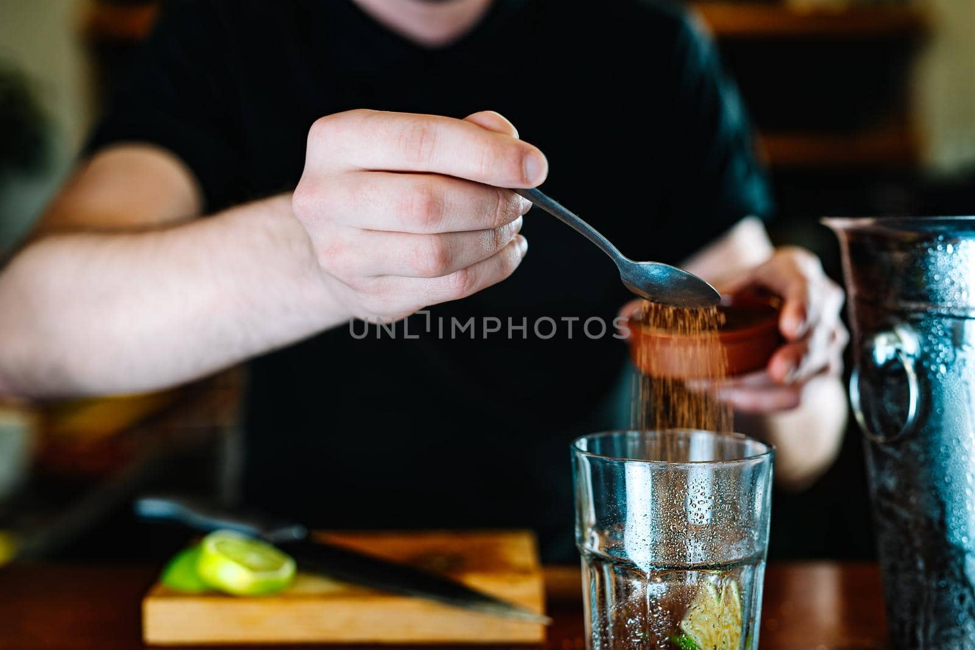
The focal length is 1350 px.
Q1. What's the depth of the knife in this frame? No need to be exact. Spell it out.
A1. eighty-four centimetres

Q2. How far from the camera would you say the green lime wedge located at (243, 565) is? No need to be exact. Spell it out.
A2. eighty-two centimetres

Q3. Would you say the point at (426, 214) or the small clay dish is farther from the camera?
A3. the small clay dish

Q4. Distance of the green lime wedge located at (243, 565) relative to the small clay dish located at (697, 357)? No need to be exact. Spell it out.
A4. thirty centimetres

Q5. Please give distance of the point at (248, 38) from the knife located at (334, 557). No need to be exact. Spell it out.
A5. forty-five centimetres

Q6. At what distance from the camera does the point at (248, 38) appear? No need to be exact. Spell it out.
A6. one hundred eight centimetres

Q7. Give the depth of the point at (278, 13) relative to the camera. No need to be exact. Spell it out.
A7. one hundred seven centimetres

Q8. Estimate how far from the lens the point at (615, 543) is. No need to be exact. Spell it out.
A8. sixty-four centimetres

